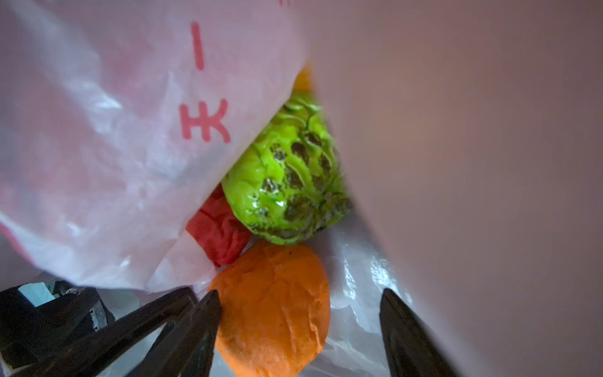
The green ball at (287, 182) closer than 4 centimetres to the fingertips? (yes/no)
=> No
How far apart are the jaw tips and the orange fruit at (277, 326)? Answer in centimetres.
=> 1.5
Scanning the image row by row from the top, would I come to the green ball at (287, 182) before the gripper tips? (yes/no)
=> Yes
